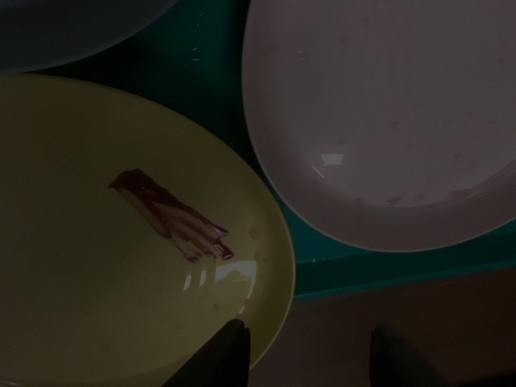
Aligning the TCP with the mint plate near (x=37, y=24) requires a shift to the left.
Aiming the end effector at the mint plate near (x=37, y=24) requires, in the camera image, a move up.
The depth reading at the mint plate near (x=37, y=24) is 119 millimeters.
